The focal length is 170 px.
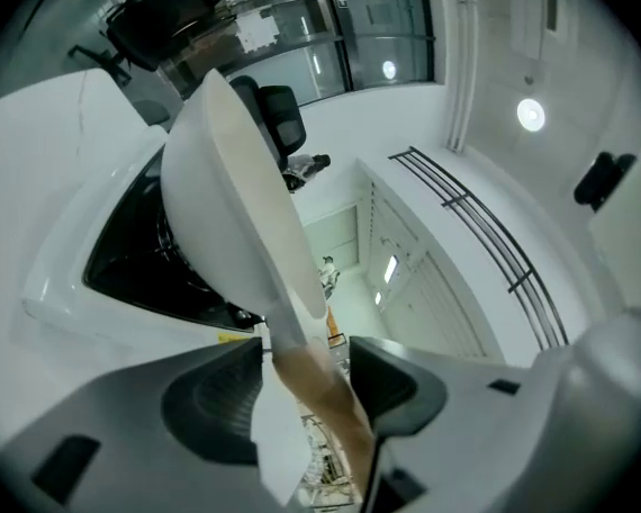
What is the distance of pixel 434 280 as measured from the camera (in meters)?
2.521

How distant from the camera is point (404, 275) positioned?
3431mm

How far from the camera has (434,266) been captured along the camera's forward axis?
240.8 cm

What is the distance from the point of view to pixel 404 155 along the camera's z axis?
2934 mm

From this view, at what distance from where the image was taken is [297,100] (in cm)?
208.4

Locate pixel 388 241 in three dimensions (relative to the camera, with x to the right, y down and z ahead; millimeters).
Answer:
(1346, -298, 3250)

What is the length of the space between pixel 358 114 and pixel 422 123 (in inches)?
57.30

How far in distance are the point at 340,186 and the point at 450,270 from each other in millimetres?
2487

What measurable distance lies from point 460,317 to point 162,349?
306.7 centimetres

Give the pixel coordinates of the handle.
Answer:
[318, 385]

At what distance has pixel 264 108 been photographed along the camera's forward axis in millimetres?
608

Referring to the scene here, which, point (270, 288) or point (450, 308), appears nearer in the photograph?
point (270, 288)

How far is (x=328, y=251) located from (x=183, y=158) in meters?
5.160

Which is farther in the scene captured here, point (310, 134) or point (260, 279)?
point (310, 134)

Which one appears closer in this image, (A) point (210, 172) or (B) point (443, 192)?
(A) point (210, 172)

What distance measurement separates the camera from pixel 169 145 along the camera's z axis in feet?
0.300

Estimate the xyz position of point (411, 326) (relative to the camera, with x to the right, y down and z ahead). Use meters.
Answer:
(2.384, 1.838, 4.028)

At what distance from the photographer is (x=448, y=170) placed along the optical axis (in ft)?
8.628
